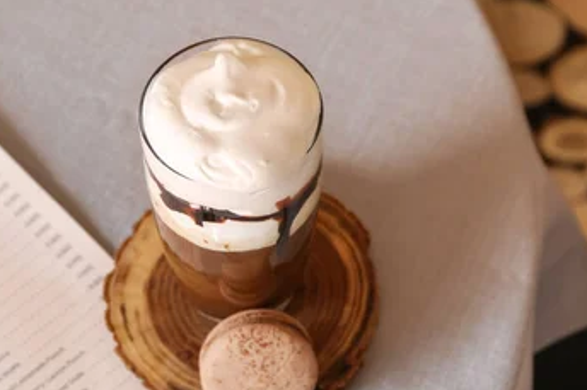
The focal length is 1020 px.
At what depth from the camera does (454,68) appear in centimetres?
71

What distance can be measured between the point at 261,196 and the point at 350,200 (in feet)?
0.61

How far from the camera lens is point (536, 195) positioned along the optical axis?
0.69 meters

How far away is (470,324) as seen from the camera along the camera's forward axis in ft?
2.07

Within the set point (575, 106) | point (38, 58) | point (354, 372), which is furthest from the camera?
point (575, 106)

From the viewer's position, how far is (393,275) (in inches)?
25.5

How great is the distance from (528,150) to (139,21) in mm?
284

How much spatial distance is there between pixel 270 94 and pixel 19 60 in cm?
29

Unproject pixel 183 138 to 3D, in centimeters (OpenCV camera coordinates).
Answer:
(-5, -3, 48)

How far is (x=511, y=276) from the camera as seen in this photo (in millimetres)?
647

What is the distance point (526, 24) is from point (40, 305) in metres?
0.79

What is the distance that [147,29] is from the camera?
72 cm

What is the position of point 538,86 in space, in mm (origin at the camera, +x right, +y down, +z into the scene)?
(297, -133, 1271)

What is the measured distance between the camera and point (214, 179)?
48 centimetres

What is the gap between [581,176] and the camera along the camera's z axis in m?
1.33

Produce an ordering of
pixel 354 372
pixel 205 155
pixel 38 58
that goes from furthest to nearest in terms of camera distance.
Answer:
pixel 38 58 → pixel 354 372 → pixel 205 155

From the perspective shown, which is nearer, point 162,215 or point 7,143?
point 162,215

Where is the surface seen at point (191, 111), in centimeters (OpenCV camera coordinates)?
(-5, -4, 49)

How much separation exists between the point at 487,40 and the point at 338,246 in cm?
19

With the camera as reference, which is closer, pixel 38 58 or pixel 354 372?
pixel 354 372

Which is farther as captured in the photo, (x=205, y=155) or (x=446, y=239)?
(x=446, y=239)

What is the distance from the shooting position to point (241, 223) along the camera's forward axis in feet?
1.68

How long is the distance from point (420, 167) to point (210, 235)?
0.20 meters
